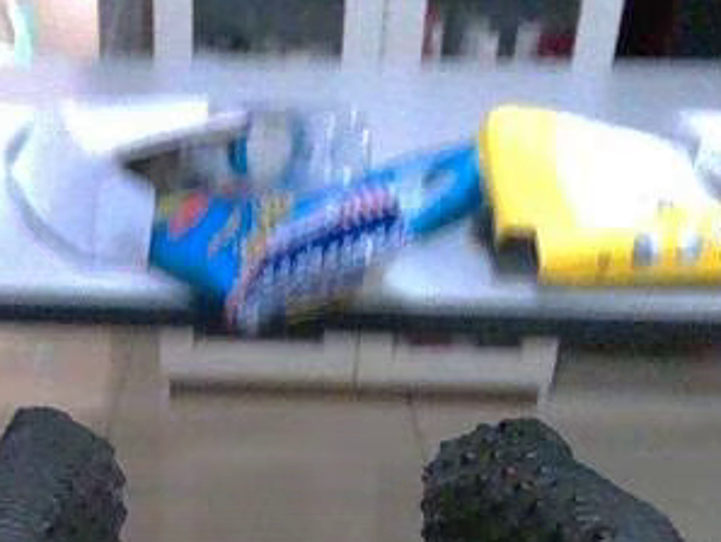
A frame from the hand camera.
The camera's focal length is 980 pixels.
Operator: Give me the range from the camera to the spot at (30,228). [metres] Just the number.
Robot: 0.516
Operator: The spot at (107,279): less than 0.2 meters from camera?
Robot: No
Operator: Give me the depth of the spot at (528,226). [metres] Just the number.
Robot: 0.477
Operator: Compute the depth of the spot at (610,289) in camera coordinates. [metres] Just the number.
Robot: 0.478
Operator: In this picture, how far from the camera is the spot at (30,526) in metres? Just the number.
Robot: 0.069
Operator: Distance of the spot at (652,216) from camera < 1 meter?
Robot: Yes
